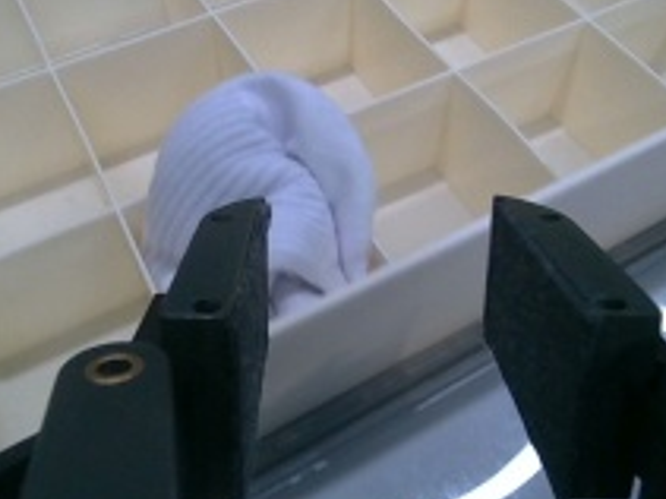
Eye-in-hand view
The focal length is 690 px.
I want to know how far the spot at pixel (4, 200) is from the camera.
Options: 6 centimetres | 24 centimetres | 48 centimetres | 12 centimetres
24 centimetres

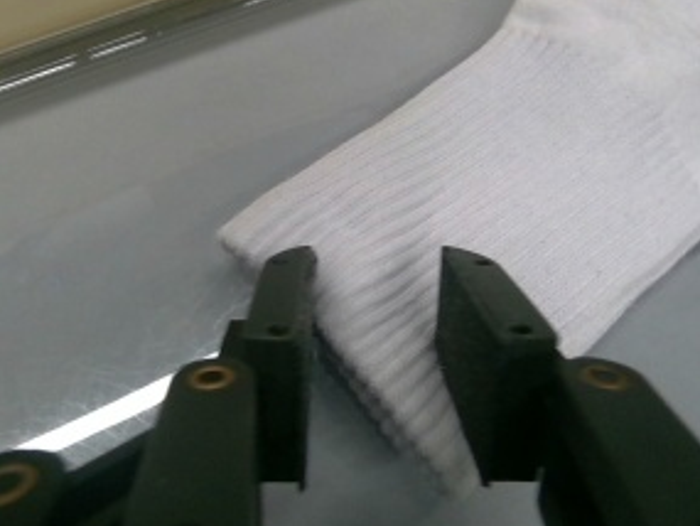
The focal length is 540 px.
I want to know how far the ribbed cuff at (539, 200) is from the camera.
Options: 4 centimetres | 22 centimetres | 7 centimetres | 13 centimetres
13 centimetres

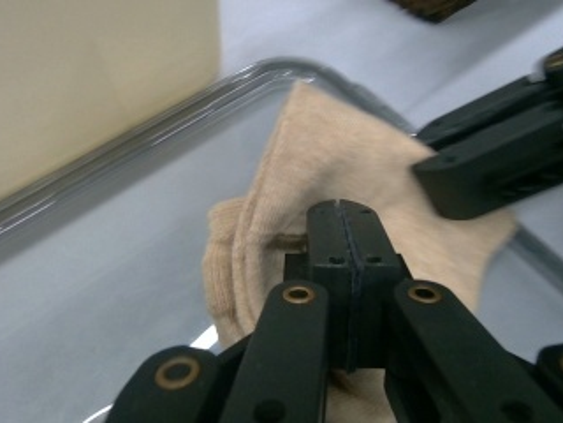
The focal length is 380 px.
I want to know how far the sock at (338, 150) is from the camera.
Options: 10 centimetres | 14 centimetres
10 centimetres

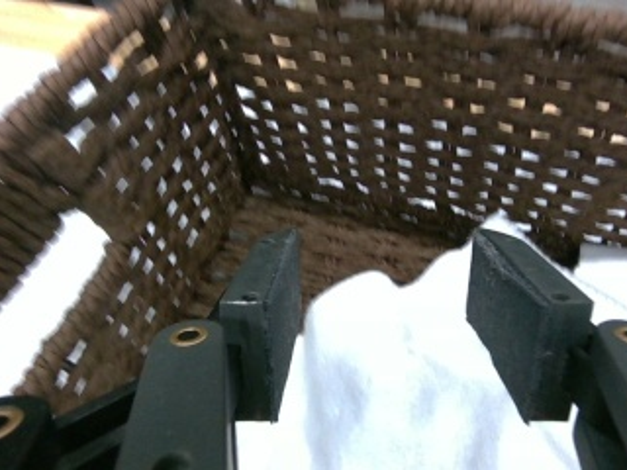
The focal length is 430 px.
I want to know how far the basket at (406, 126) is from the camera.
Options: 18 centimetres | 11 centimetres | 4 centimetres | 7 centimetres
18 centimetres

